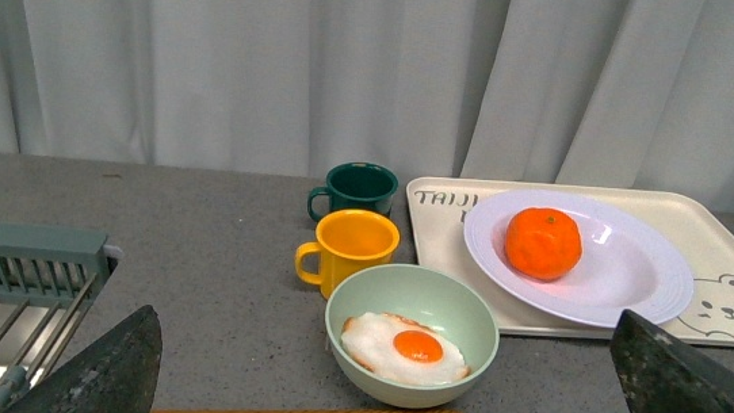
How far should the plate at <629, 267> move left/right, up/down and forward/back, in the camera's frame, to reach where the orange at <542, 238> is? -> Left 0.117 meters; up 0.032 meters; back 0.055 meters
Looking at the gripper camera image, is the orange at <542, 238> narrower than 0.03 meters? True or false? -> False
